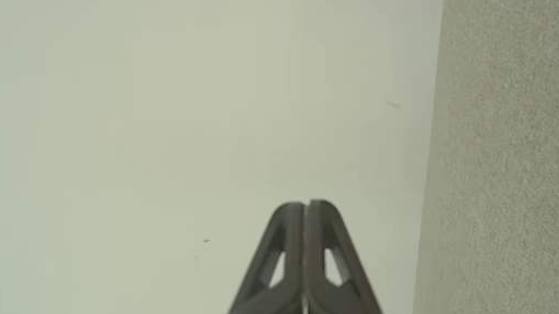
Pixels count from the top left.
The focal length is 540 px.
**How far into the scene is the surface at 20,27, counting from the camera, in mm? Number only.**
536

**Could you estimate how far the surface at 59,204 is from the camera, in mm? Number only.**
602

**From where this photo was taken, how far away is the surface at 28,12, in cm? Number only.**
53

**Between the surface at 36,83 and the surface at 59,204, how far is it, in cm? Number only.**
13

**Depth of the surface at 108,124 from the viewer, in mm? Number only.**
572

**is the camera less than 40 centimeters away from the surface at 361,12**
No

